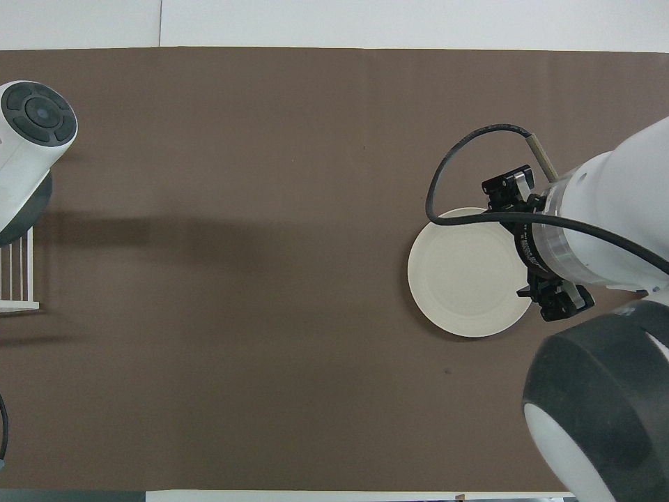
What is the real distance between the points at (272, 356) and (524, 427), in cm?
45.3
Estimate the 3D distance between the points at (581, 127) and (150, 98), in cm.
80.2
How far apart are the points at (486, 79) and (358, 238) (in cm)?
38.1
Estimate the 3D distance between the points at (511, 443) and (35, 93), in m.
0.83
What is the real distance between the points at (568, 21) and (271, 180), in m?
0.64
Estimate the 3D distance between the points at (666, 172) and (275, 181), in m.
0.73
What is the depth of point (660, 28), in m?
0.91
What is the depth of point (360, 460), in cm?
81.6
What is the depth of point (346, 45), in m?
0.90
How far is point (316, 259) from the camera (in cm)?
85.6
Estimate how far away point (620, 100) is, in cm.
88.8
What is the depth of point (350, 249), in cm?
85.8
